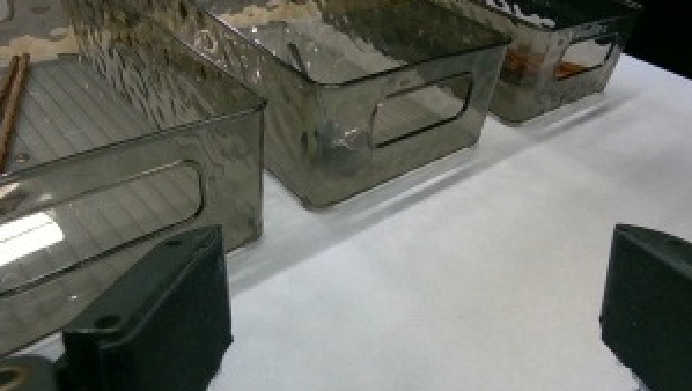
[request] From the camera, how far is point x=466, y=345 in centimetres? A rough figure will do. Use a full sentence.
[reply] The camera is separated from point x=466, y=345 by 22 cm.
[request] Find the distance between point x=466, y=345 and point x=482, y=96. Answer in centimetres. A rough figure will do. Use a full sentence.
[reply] Measured in 3D, the distance from point x=466, y=345 to point x=482, y=96 is 17 cm.
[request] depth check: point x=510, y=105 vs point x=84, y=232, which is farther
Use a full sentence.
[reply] Of point x=510, y=105 and point x=84, y=232, the camera is farther from point x=510, y=105.
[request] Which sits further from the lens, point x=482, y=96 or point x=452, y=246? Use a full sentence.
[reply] Of the pair point x=452, y=246 and point x=482, y=96, the one farther out is point x=482, y=96.
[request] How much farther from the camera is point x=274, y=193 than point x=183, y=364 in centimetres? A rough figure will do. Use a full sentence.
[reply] From the camera, point x=274, y=193 is more distant than point x=183, y=364 by 21 cm.
